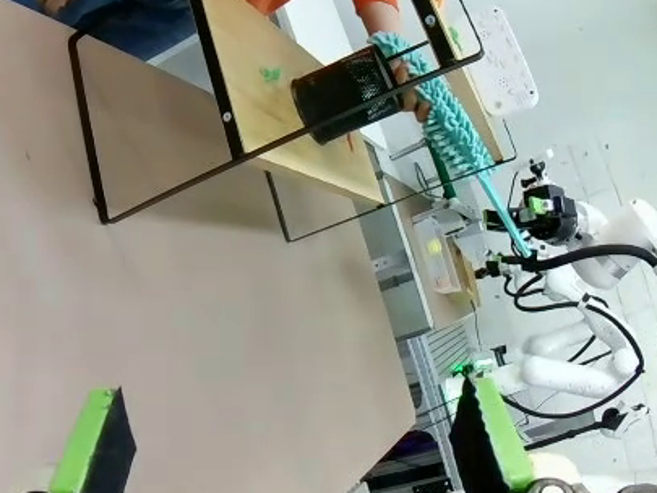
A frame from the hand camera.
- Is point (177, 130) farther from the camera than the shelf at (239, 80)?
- Yep
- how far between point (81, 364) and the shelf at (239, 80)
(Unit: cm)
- About 27.5 cm
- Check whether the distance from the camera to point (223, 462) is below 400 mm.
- Nope
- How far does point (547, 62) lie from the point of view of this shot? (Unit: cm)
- About 344.2 cm
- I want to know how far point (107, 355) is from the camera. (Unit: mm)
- About 465 mm
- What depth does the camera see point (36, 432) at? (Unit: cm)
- About 36.8 cm
